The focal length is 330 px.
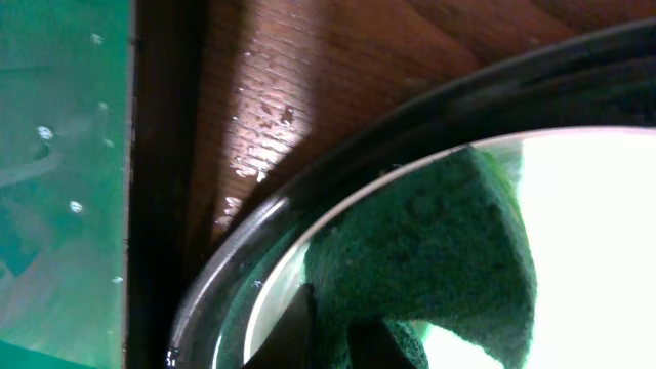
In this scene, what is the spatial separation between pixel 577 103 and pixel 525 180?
0.03 meters

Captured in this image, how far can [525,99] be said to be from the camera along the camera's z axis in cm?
9.0

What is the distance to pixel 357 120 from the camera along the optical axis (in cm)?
10.2

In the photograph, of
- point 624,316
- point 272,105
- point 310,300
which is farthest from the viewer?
point 624,316

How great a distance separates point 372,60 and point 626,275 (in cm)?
11.6

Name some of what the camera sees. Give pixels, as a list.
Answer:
- sponge (431,257)

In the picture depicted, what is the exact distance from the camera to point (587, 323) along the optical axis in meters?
0.13

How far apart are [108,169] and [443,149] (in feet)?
0.38

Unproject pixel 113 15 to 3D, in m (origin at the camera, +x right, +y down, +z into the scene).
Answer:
(-0.063, -0.049, 0.095)

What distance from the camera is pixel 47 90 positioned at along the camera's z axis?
0.11 metres

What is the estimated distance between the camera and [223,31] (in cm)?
9.5

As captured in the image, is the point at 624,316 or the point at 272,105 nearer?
the point at 272,105

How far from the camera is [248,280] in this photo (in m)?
0.12

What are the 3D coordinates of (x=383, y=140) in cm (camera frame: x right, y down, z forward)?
(1.5, -1.3, 9.6)

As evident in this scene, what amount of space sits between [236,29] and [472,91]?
6.8 centimetres

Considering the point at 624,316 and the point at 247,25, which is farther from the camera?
the point at 624,316

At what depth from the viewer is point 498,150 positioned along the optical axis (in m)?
0.10

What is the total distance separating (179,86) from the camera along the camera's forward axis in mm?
103
